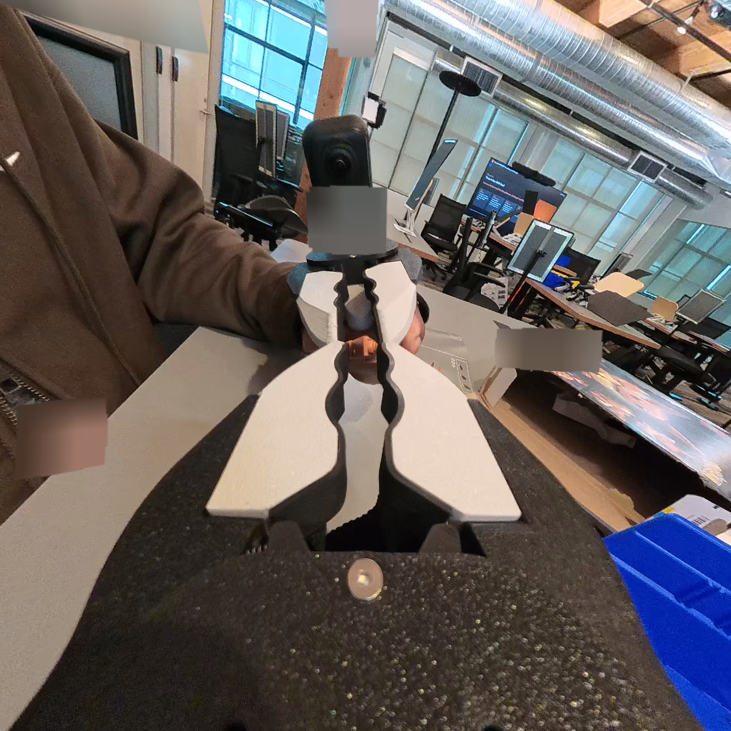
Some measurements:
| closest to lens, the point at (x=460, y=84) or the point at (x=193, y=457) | point at (x=193, y=457) |
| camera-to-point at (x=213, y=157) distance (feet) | 12 |
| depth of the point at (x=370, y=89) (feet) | 16 |
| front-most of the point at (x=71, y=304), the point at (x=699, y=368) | point at (x=71, y=304) |
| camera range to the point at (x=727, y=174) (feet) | 15 |
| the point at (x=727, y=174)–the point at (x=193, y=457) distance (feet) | 25 |
